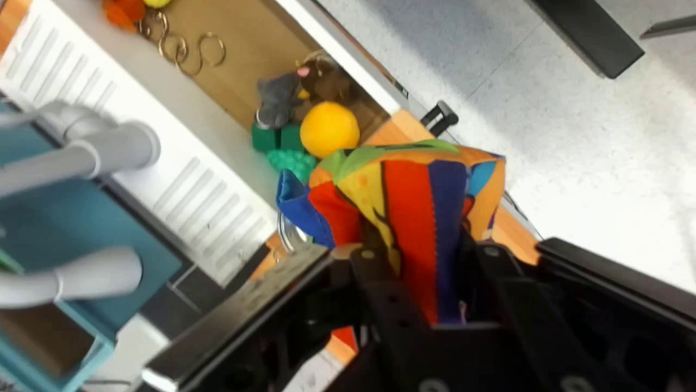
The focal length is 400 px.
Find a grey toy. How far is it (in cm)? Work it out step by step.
Location: (276, 89)
Edges: (278, 77), (278, 128)
Apparent size = 128 - 77 = 51 px
Physical size ≈ 5.5 cm
Distance = focal length · physical size / apparent size = 400 · 5.5 / 51 = 43.1 cm
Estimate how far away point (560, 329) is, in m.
0.085
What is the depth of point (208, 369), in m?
0.081
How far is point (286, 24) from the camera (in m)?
0.440
